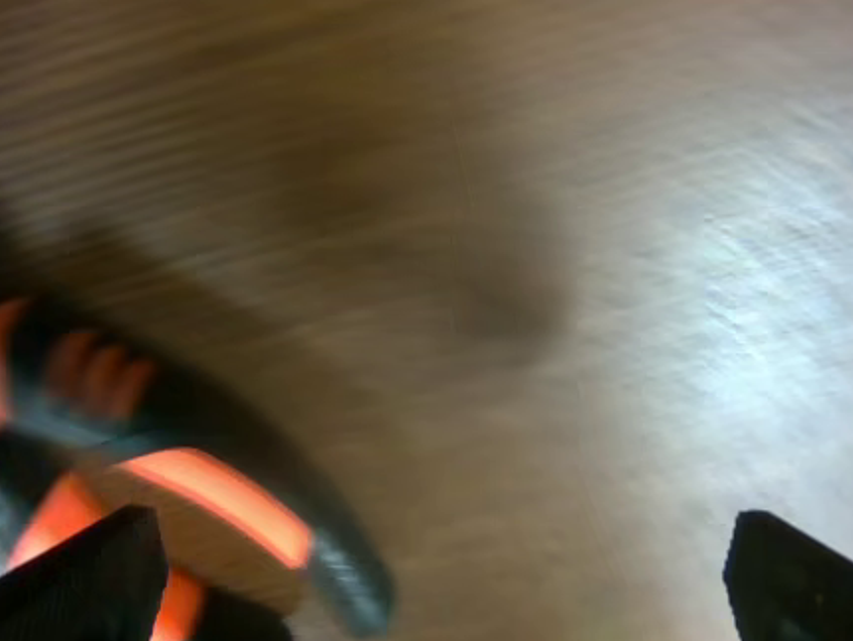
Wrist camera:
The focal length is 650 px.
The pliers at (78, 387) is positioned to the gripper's left.
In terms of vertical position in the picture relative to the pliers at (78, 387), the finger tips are further down.
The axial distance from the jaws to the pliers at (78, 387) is 1.4 centimetres.
